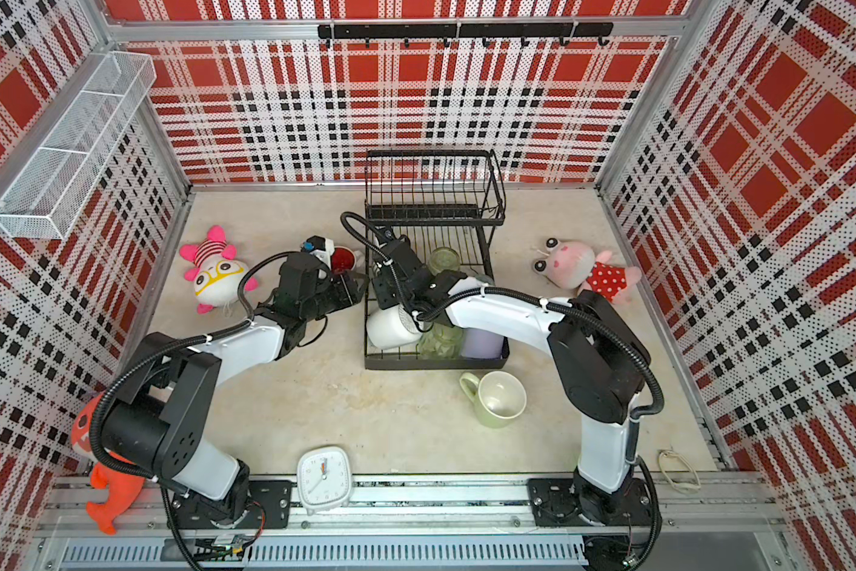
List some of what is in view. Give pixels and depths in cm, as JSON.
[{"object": "beige rubber band loop", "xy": [693, 487], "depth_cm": 73.9}, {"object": "white square alarm clock", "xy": [323, 474], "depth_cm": 75.4}]
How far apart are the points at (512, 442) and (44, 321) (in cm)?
85.6
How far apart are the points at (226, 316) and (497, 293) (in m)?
0.627
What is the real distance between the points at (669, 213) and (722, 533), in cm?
61.5
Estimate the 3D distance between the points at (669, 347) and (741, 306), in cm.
20.8
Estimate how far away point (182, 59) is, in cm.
98.4
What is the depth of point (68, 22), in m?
0.827
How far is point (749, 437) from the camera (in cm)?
80.2
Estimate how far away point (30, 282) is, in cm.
72.9
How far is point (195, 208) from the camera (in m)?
1.210
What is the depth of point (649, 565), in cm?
68.9
